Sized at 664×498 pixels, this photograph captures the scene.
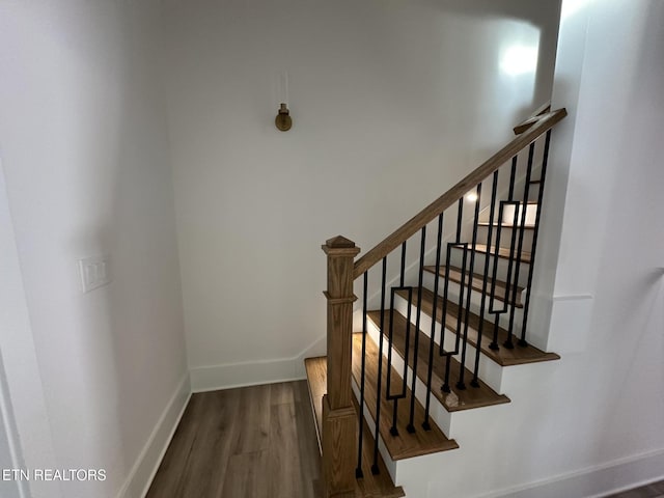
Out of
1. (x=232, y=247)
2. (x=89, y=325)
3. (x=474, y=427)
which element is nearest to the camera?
(x=89, y=325)

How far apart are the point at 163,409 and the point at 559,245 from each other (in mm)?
2250

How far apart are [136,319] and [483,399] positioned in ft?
5.54

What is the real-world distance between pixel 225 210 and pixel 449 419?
1.81 metres

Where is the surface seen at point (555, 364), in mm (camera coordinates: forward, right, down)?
(1304, 1069, 553)

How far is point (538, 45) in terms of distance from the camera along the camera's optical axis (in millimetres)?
2258

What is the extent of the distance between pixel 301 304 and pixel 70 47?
1.79 m

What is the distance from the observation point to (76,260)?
0.96m

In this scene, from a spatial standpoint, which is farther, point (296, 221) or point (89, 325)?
point (296, 221)

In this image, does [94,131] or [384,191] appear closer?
[94,131]

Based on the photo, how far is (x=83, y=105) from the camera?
3.35 feet

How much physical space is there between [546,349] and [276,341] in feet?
5.61

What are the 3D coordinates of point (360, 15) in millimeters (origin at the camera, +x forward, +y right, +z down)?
(1926, 201, -1652)

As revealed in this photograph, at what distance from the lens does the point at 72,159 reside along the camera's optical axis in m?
0.96

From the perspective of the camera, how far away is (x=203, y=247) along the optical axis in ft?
6.44

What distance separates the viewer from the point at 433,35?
205 centimetres

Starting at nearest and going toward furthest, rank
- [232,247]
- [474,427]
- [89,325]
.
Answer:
[89,325] < [474,427] < [232,247]

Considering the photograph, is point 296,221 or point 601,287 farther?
point 296,221

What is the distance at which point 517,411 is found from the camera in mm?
1299

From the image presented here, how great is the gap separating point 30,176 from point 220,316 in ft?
4.80

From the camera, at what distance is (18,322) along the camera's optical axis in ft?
2.19

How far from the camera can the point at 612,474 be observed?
1522 millimetres

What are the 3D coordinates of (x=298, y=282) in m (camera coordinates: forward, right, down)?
(2.13, -0.26, 0.26)
